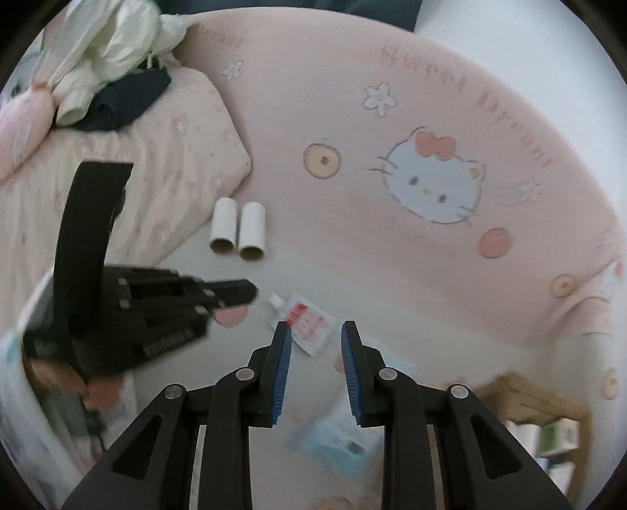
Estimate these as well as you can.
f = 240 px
The distance from the camera to the spot at pixel (237, 106) exceeds that to the spot at pixel (389, 359) by five centimetres.
Taking depth into account, the spot at pixel (325, 169) and the spot at pixel (410, 310) are twenty-eight centimetres apart.
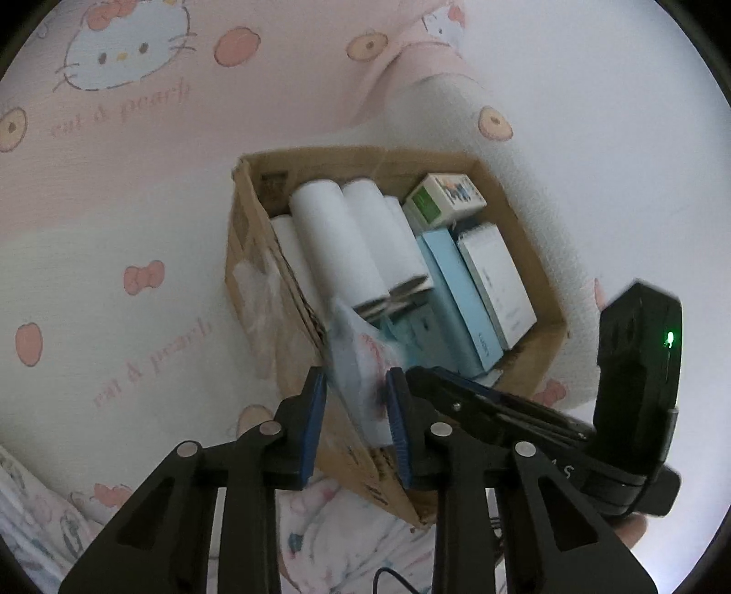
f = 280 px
The distance from the camera to the spot at pixel (469, 212) exceeds that to the spot at pixel (411, 411) by twenty centimetres.
Taking depth into account, the spot at pixel (469, 212) and the spot at pixel (502, 160) are nine centimetres apart.
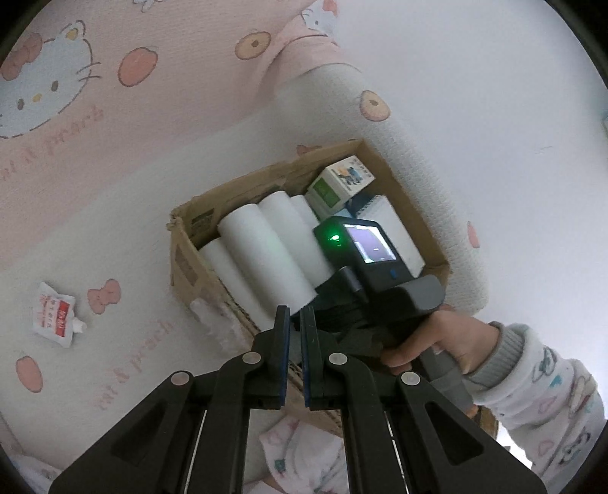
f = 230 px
The distance from the camera to the spot at pixel (415, 271) exceeds that to the spot at pixel (149, 358) by nine centimetres.
Taking depth into account, the spot at pixel (415, 271) and the spot at pixel (149, 358) are thirty-nine centimetres apart.
